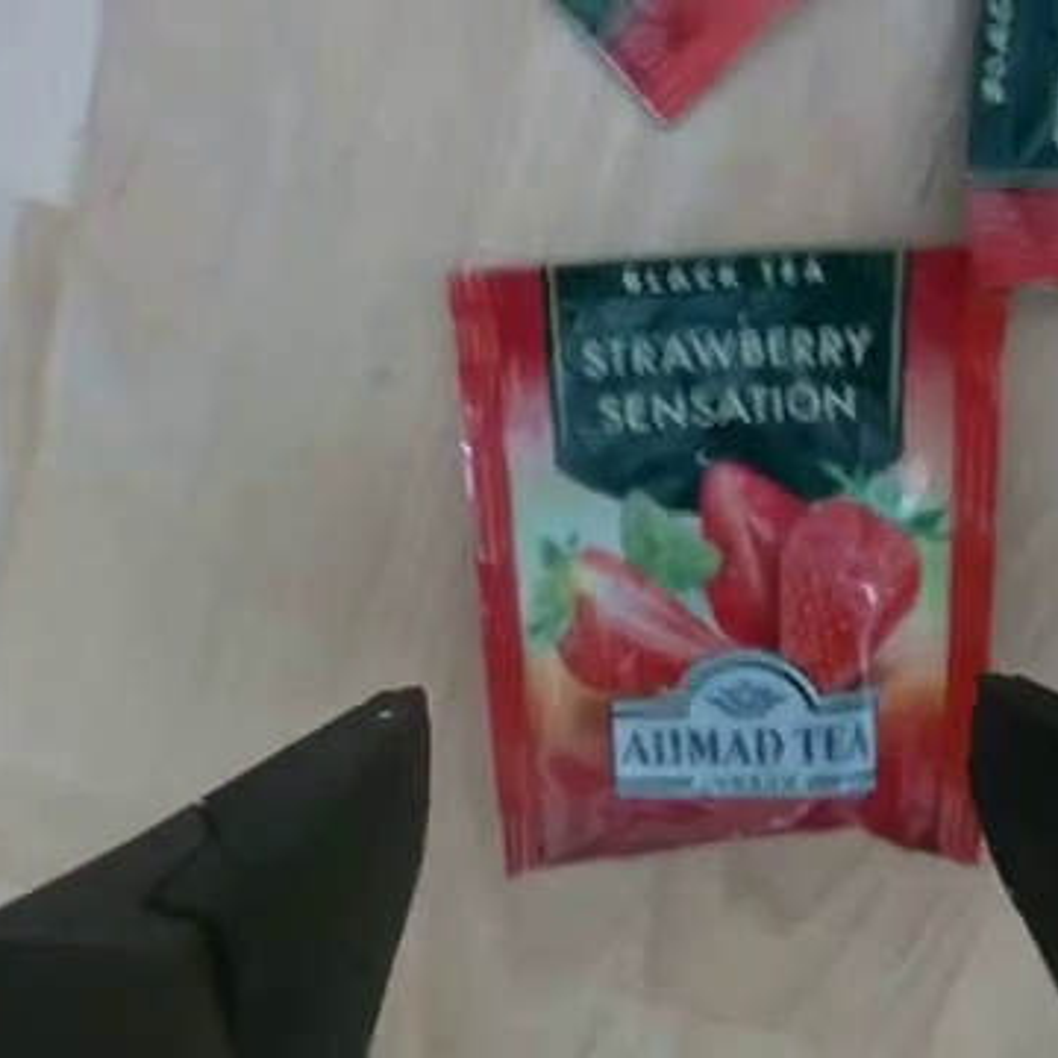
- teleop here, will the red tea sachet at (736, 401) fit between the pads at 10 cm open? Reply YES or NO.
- YES.
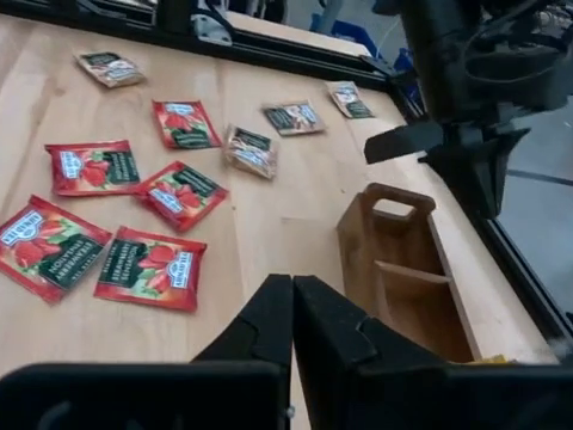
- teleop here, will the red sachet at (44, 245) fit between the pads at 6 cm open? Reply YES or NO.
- NO.
